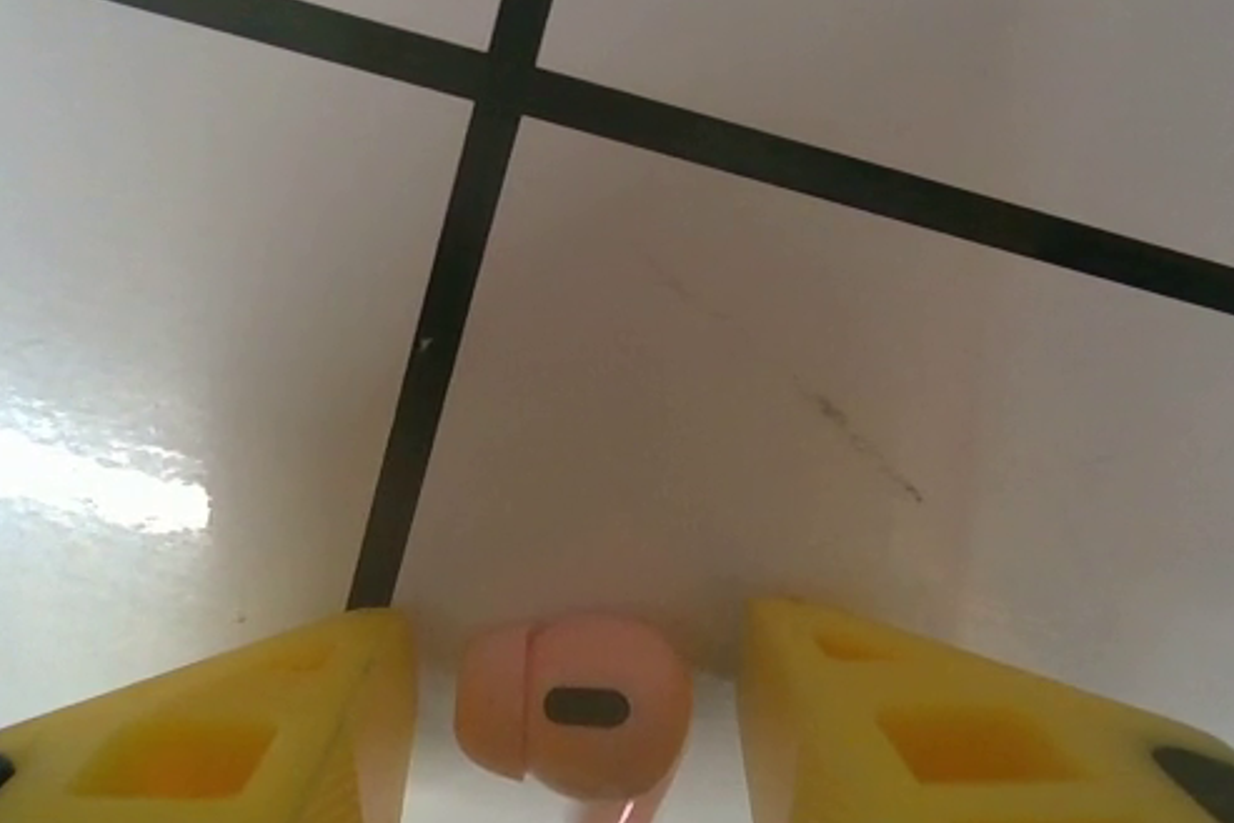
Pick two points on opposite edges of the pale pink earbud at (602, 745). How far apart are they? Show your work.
Actual span ≈ 2.0 cm
Endpoints: (461, 745), (684, 745)
Span in the image = 684 - 461 = 223 px
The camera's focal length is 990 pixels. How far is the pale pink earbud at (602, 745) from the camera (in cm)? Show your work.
Distance from the camera = focal length · actual span / span in the image = 990 · 2.0 / 223 = 8.9 cm
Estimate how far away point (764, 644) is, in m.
0.082
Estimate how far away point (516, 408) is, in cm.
8.7
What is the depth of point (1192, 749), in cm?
6.3
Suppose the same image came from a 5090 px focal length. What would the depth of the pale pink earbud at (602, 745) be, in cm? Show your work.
Distance from the camera = focal length · actual span / span in the image = 5090 · 2.0 / 223 = 45.7 cm
